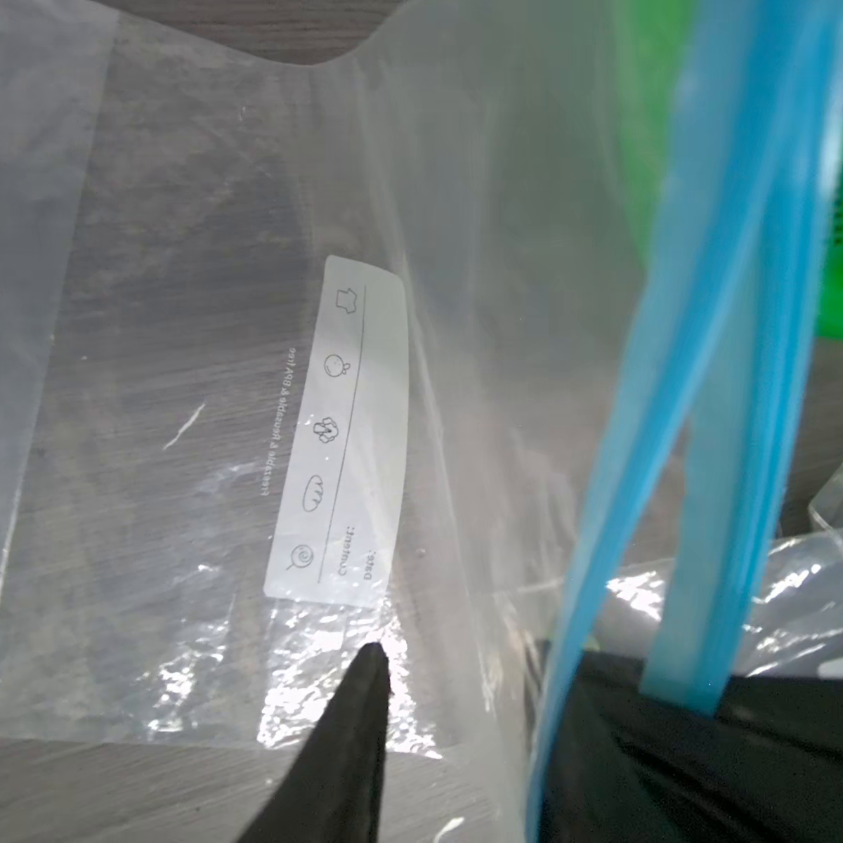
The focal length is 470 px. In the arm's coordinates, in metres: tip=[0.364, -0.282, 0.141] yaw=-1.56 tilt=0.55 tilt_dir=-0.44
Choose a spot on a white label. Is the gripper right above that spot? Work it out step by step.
White label: at (331, 554)
Going straight down, the gripper lands at: (381, 534)
Offset right in the picture ≈ -0.022 m
Offset up in the picture ≈ -0.007 m
Picture right, in the arm's axes = (cos(yaw), sin(yaw)) = (cos(-1.56), sin(-1.56)) = (0.011, -1.000)
Picture up, in the arm's axes = (-sin(yaw), cos(yaw)) = (1.000, 0.011)
Move = offset right × picture right + offset up × picture up = -0.022 × (0.011, -1.000) + (-0.007) × (1.000, 0.011) = (-0.007, 0.022) m
Target = tip + move = (0.364, -0.282) + (-0.007, 0.022) = (0.357, -0.260) m
Length of the move = √((-0.007)² + 0.022²) = 0.023 m
Lined up (within 0.02 m)? 0.023 ≥ 0.02, so no
